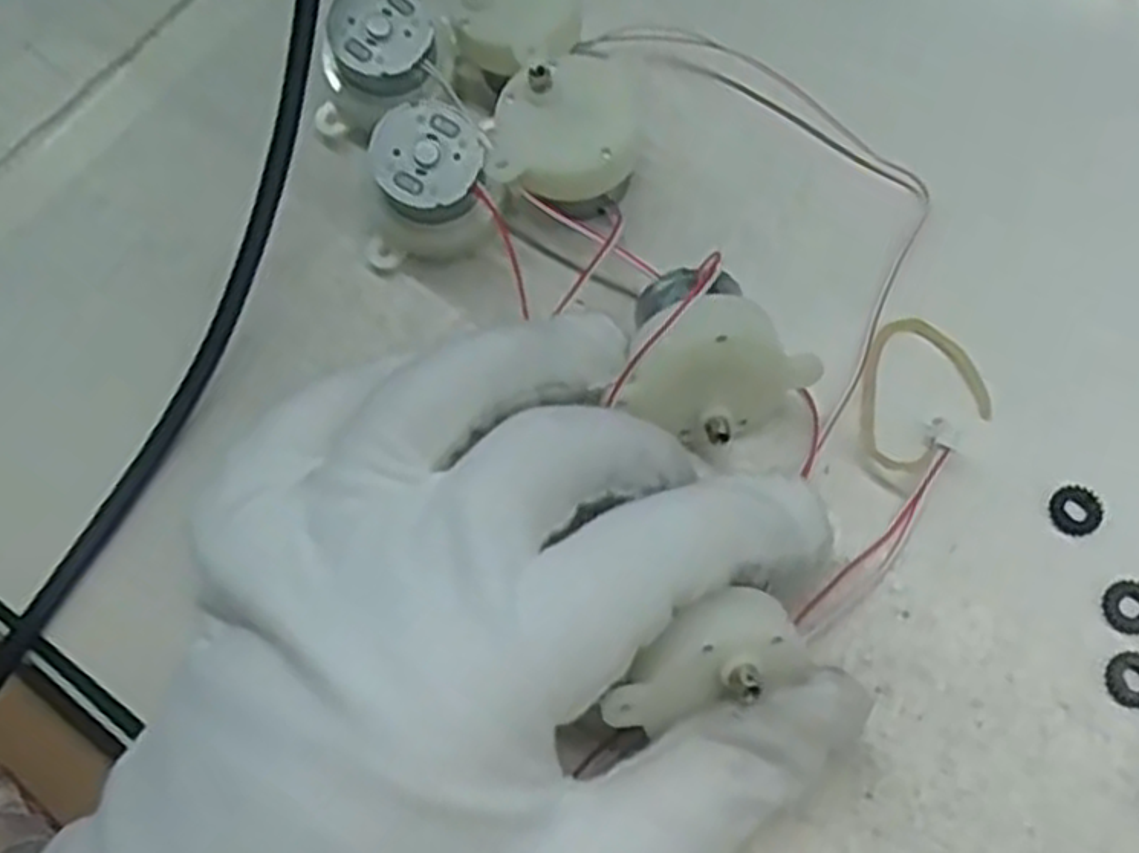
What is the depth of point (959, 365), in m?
0.23
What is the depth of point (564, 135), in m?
0.23
